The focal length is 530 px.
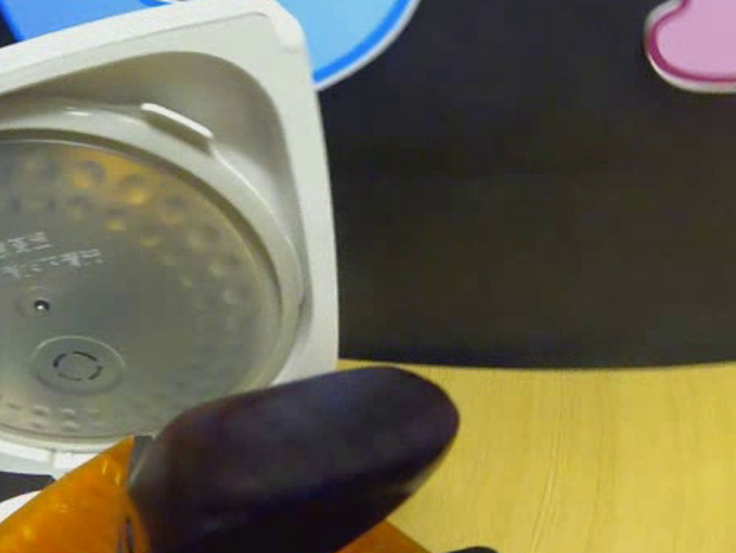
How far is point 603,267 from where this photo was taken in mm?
364

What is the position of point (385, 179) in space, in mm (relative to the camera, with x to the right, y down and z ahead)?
(13, -69, 334)

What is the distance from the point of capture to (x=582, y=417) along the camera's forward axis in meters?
0.462

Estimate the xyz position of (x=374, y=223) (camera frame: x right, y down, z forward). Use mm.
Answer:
(5, -41, 366)

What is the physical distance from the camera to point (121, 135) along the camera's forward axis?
0.455 ft

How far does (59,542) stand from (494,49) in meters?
0.292

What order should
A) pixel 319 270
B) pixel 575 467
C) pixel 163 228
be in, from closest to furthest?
1. pixel 163 228
2. pixel 319 270
3. pixel 575 467

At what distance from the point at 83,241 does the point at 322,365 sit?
0.117 m

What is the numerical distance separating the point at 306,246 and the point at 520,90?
0.175 meters

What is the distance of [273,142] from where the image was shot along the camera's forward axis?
0.515 feet

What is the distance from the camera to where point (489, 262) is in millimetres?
379

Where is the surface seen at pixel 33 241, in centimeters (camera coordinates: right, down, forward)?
(-11.3, -1.2, 15.2)

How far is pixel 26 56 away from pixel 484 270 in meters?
0.335

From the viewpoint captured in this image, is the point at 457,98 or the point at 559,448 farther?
the point at 559,448

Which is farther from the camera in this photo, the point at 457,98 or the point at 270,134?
the point at 457,98

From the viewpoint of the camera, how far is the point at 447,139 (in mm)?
303

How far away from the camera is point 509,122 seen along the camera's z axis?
0.288 meters

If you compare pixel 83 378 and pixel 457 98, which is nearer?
pixel 83 378

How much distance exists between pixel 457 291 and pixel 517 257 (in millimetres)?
62

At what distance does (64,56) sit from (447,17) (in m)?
0.202

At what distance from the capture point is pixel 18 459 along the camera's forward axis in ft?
0.688

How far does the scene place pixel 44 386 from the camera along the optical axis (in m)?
0.194

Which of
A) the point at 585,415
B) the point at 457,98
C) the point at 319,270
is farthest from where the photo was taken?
the point at 585,415
